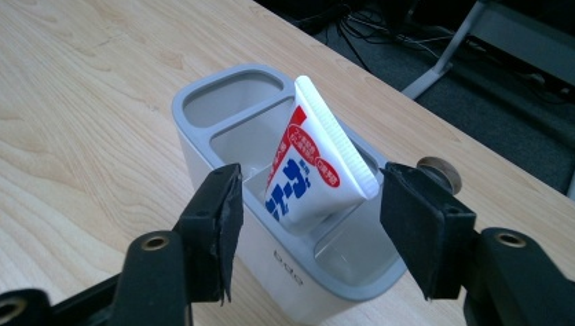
Prompt: Which is at a greater distance from the camera, the holder at (x=205, y=95) or the tube at (x=310, y=169)?
Response: The holder.

Prompt: What's the depth to the spot at pixel (x=73, y=102)? In cm, please. A rough figure will do.
Response: Approximately 30 centimeters.

Prompt: What is the true 3D distance from the tube at (x=310, y=169) to the holder at (x=205, y=95)? In cm, please. A rough figure will do.
Response: Approximately 9 centimeters.

Prompt: Is it the spot at pixel (x=176, y=251) or the spot at pixel (x=410, y=172) that's farther from the camera?
Response: The spot at pixel (x=410, y=172).

Prompt: For this image, determine the depth of the spot at pixel (x=138, y=92). In cm, please. A rough figure will do.
Response: Approximately 32 centimeters.

Prompt: depth of the spot at pixel (x=57, y=29)
In cm, please. A rough figure will do.
Response: Approximately 36 centimeters.

Prompt: Tell me which of the spot at pixel (x=132, y=112) and the spot at pixel (x=142, y=218) sits nearer to the lens.
Response: The spot at pixel (x=142, y=218).

